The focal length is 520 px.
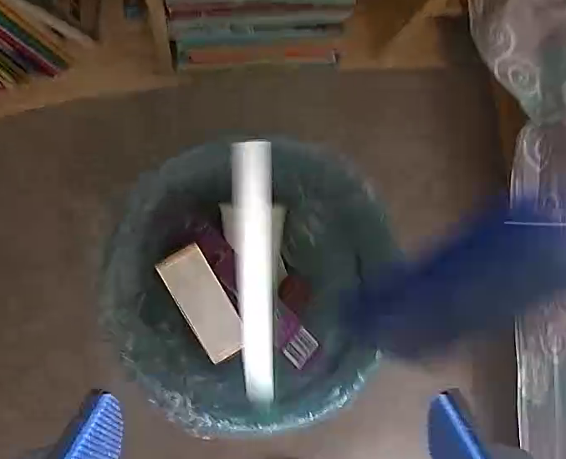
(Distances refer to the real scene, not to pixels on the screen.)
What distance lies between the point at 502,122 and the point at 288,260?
399mm

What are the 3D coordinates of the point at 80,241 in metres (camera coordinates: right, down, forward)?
(-0.245, 0.011, 0.594)

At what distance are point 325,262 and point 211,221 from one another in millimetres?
130

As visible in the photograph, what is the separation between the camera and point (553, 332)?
1.555ft

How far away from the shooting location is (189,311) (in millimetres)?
477

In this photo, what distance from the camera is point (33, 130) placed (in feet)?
1.953

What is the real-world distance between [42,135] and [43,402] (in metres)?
0.336

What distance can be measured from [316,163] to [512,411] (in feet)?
1.539

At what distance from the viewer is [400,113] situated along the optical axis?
2.268 feet

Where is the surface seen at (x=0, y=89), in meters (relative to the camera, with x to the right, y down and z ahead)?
(-0.361, -0.189, 0.578)

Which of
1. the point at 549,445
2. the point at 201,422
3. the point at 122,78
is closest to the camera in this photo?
the point at 201,422

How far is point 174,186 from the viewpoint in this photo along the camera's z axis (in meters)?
0.415

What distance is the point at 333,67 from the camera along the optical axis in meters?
0.682

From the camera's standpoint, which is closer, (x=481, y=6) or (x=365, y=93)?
(x=481, y=6)

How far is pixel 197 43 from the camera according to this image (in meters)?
0.560

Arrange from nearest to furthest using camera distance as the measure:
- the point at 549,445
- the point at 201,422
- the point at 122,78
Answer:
the point at 201,422 → the point at 549,445 → the point at 122,78

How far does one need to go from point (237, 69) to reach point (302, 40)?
0.105 meters

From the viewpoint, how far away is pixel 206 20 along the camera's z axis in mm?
504

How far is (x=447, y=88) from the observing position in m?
0.709

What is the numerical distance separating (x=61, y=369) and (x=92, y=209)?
0.655 feet

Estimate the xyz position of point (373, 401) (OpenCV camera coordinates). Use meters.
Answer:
(0.116, 0.218, 0.624)
